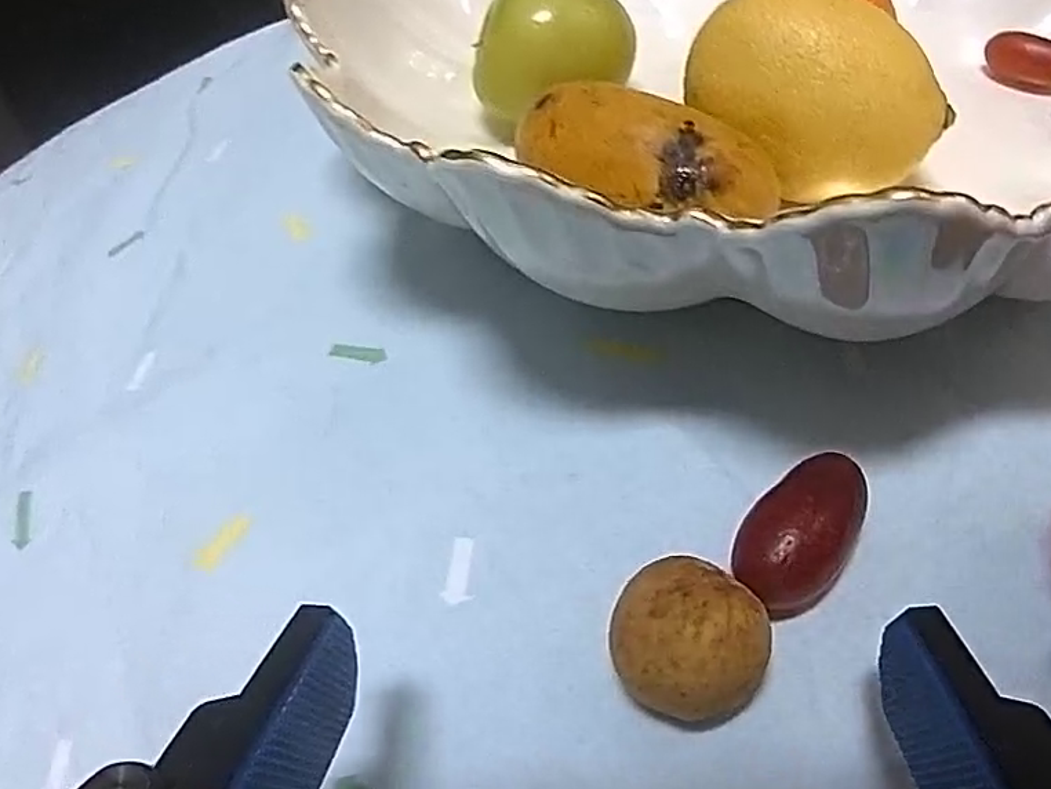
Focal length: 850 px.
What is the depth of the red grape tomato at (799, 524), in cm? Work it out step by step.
Actual size ≈ 2.0 cm
Edges: (765, 492), (845, 569)
Apparent size = √((845 − 765)² + (569 − 492)²) = 111 px
Depth = focal length × actual size / apparent size = 850 × 2.0 / 111 = 15.3 cm
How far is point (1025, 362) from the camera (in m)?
0.175
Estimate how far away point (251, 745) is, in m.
0.079
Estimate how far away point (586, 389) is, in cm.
18.5
